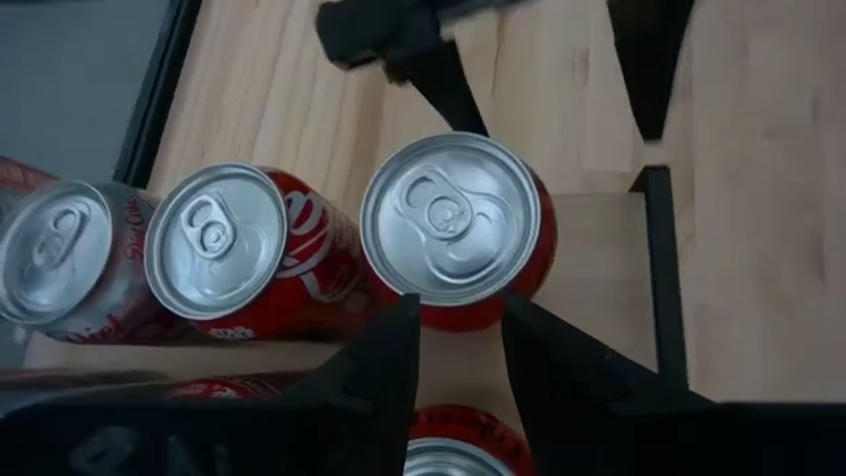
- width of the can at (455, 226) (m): 0.064
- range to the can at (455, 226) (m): 0.140
